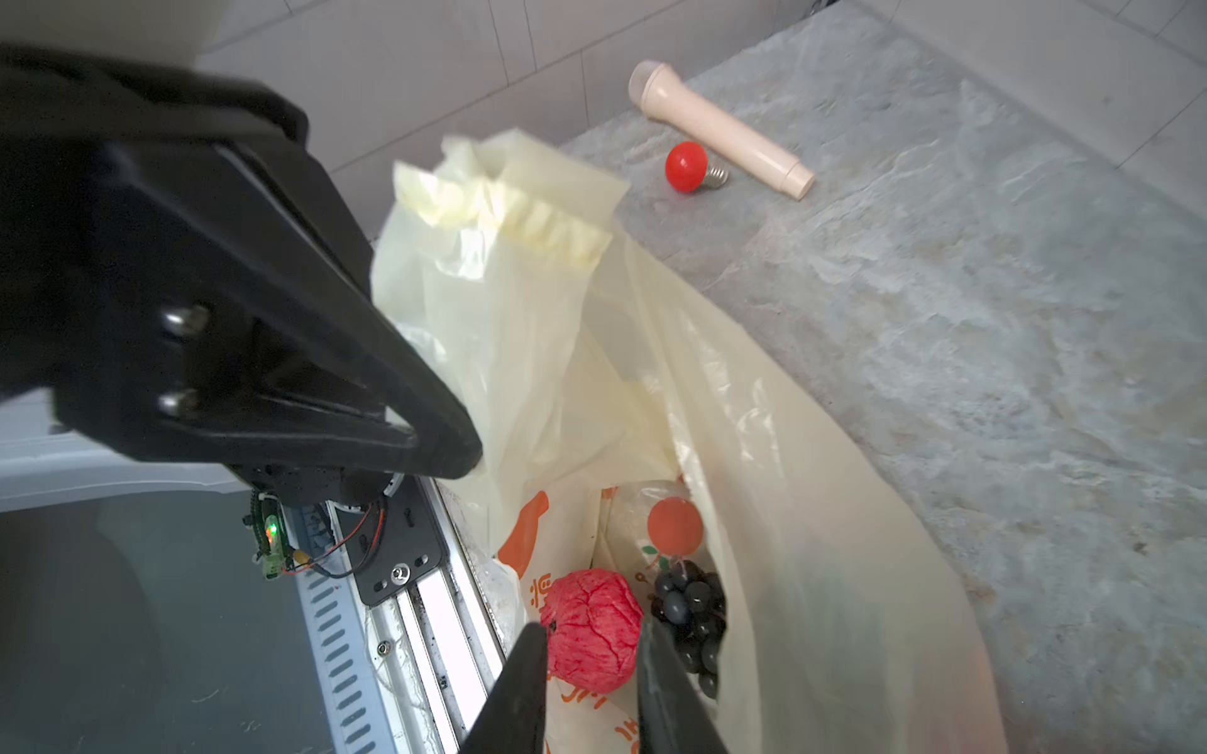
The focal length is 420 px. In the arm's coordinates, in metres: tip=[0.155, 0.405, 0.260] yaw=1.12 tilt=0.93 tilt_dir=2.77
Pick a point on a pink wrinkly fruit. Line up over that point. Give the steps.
Pink wrinkly fruit: at (591, 658)
Spot straight below the gripper: (617, 629)
Error right in the image ≈ -0.016 m
Error up in the image ≈ -0.015 m
Image right, in the arm's axes = (cos(yaw), sin(yaw)) = (cos(1.12), sin(1.12)) = (0.436, 0.900)
Image up, in the arm's axes = (-sin(yaw), cos(yaw)) = (-0.900, 0.436)
Move = error right · image right + error up · image up = -0.016 · (0.436, 0.900) + (-0.015) · (-0.900, 0.436) = (0.007, -0.021) m
Target = tip + move = (0.155, 0.405) + (0.007, -0.021) = (0.162, 0.384) m
Length of the move = √(0.007² + (-0.021)²) = 0.022 m
Lined up already (within 0.02 m)? 0.022 ≥ 0.02, so no
